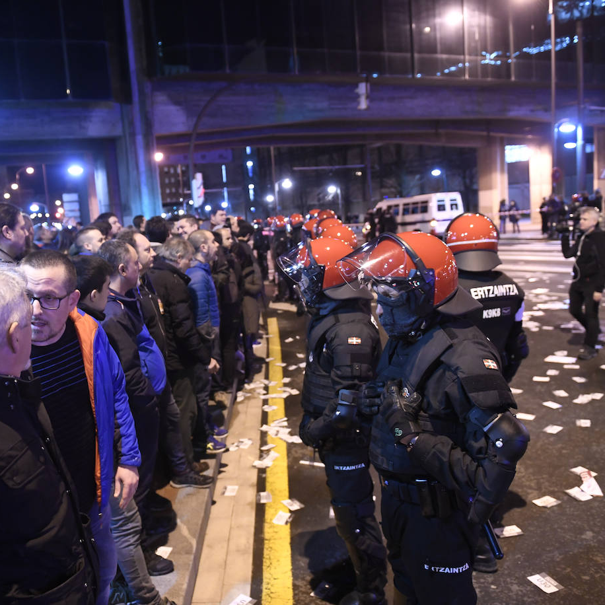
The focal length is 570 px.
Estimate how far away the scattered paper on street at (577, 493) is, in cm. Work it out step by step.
Endpoints: (565, 490), (592, 497)
Physical size: about 23.2 cm
Size in the image = sqrt((592 - 565)^2 + (497 - 490)^2) = 28 px
Depth = focal length * physical size / size in the image = 570 * 23.2 / 28 = 472.3 cm
